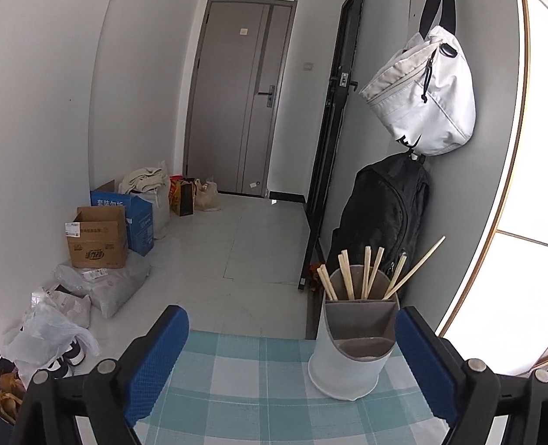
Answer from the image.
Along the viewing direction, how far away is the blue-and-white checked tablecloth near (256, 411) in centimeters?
29.7 centimeters.
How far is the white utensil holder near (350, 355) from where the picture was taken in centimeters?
30.3 centimeters.
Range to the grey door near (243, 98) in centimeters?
230.6 centimeters.
